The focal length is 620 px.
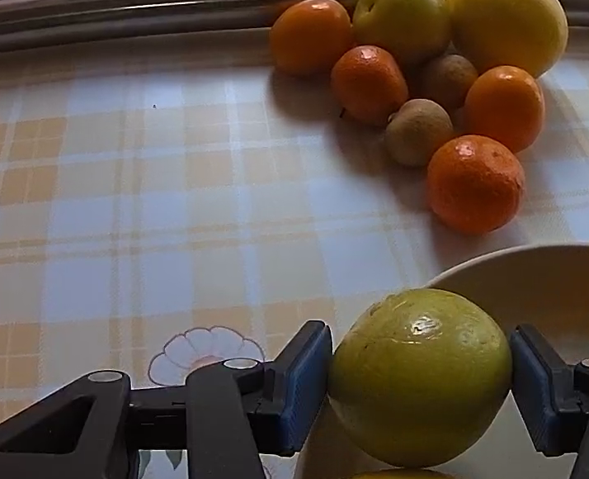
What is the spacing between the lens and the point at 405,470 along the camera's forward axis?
0.431ft

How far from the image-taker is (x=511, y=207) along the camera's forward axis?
0.221m

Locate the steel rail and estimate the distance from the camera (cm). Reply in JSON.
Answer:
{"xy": [16, 29], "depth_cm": 27.7}

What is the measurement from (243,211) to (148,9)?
0.122 metres

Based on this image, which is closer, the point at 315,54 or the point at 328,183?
the point at 328,183

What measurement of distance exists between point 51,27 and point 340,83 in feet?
0.493

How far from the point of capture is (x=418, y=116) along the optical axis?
0.241 metres

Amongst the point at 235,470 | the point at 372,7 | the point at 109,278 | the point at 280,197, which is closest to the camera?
the point at 235,470

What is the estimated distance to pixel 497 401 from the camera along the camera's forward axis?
5.03 inches

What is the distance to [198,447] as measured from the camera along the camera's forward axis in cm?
8.2

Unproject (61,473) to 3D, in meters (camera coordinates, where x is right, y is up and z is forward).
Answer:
(-0.031, -0.030, 0.072)

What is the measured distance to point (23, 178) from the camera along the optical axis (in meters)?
0.243

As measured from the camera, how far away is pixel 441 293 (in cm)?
13.9

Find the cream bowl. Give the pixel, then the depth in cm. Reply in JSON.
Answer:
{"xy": [511, 268], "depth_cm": 19.6}

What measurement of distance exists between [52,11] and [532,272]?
0.251m

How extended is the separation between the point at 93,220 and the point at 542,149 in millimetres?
199

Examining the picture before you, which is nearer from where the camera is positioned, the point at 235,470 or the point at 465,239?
the point at 235,470

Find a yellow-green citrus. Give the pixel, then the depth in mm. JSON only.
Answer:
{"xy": [421, 388], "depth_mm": 124}

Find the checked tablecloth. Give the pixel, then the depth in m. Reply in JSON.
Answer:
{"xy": [16, 169], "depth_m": 0.246}

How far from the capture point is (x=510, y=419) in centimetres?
18.4

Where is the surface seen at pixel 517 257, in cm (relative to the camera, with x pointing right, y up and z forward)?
(7.3, -0.6, 19.6)
